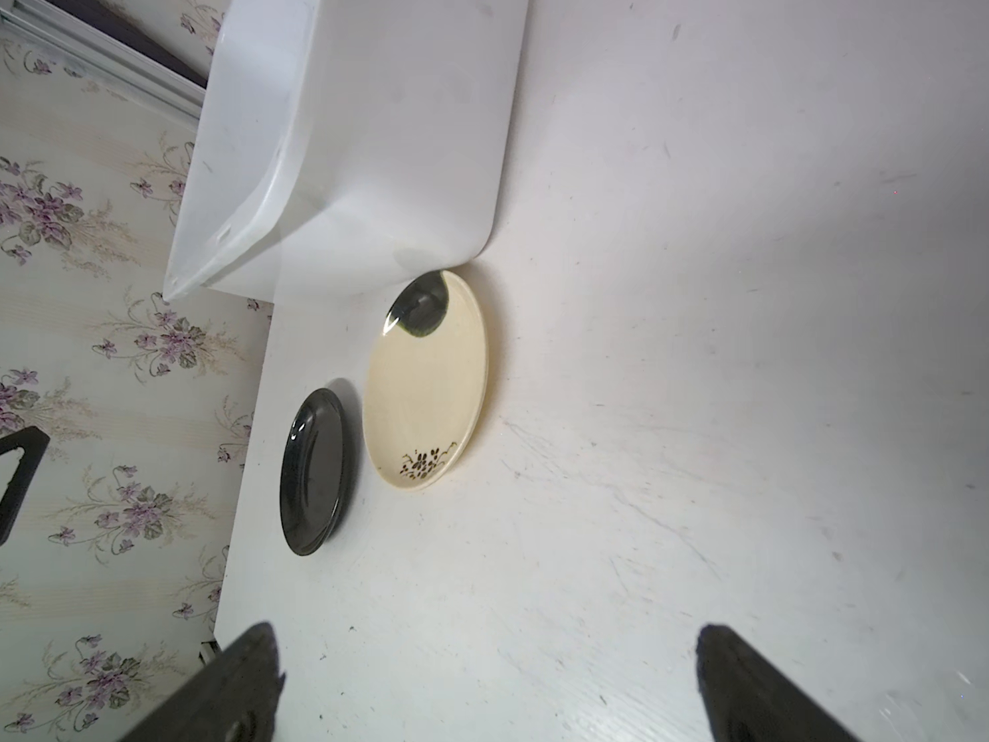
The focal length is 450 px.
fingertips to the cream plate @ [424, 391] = 0.254 metres
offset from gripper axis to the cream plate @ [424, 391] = left: 0.041 metres and down: 0.065 metres
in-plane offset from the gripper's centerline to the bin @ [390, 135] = left: 0.047 metres and up: 0.095 metres
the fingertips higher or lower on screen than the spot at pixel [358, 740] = higher
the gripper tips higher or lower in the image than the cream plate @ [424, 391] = lower
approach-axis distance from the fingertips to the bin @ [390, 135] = 0.210 metres
